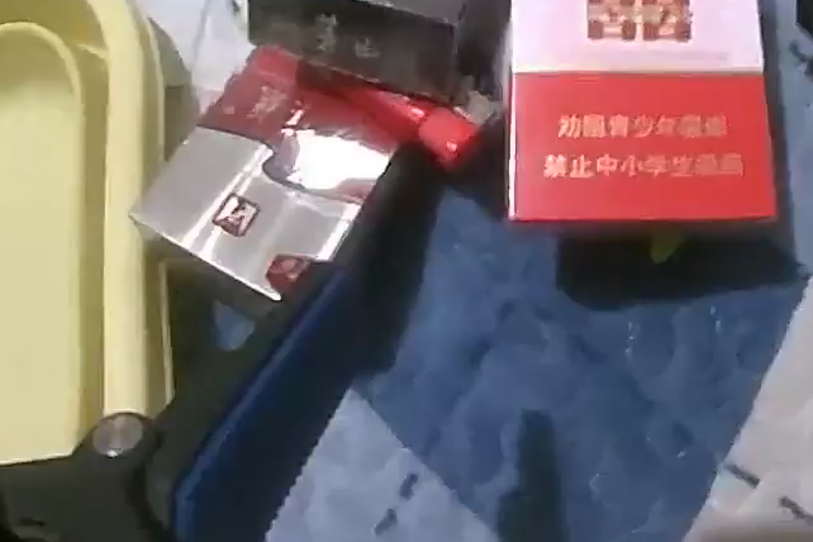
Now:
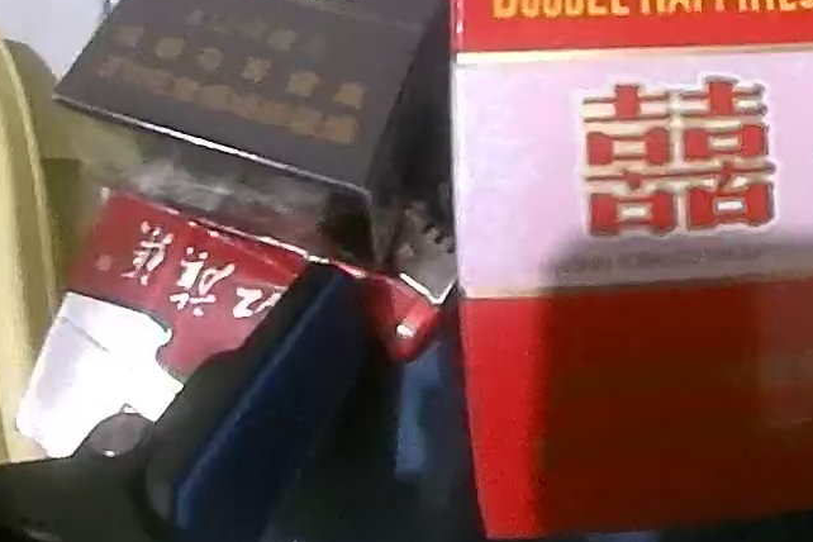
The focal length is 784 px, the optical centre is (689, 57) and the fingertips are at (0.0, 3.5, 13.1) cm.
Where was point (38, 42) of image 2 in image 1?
[149, 6]
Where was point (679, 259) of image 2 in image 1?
[637, 57]
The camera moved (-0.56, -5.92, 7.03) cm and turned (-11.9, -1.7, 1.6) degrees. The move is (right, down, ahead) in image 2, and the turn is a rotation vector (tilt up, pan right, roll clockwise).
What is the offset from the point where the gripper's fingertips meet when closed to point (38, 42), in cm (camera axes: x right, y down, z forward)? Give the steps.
In image 1: (149, 6)
Lens distortion: large, but it has little effect on this depth
Corrected for the turn = (149, 6) rotated by (11.9, 1.7, -1.6) degrees = (162, -144)
Parallax in y = -144 - 42 = -186 px
Pixels from centre = -144 - 57 = -201 px
Depth = (focal length * move down - pixels from centre * move ahead) / parallax = (784 * (-5.92) - (-201) * 7.03) / (-186) = (-4641.28 - (-1413.03)) / (-186) = -3228.25 / (-186) = 17.4 cm
Right of the camera ≈ -19.5 cm
Down from the camera ≈ -0.4 cm
Offset = (right, down, depth) - fingertips = (-19.5, -0.4, 17.4) - (0.0, 3.5, 13.1) = (-19.5, -3.9, 4.3) cm
Between the fingers? no
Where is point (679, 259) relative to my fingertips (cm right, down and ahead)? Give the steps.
In image 1: (637, 57)
Lens distortion: small
Corrected for the turn = (637, 57) rotated by (11.9, 1.7, -1.6) degrees = (657, -107)
Parallax in y = -107 - 259 = -366 px
Pixels from centre = -107 - 57 = -164 px
Depth = (focal length * move down - pixels from centre * move ahead) / parallax = (784 * (-5.92) - (-164) * 7.03) / (-366) = (-4641.28 - (-1152.92)) / (-366) = -3488.36 / (-366) = 9.5 cm
Right of the camera = (x - centre x) * depth / focal length = (679 - 689) * 9.5 / 784 = -0.1 cm
Down from the camera = (y - centre y) * depth / focal length = (259 - 57) * 9.5 / 784 = 2.4 cm
Offset = (right, down, depth) - fingertips = (-0.1, 2.4, 9.5) - (0.0, 3.5, 13.1) = (-0.1, -1.1, -3.6) cm
Between the fingers? no
